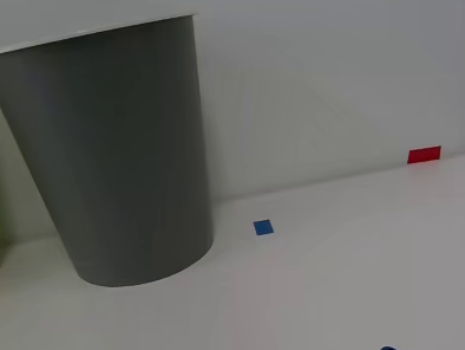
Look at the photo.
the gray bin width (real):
162 mm
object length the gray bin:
227 mm
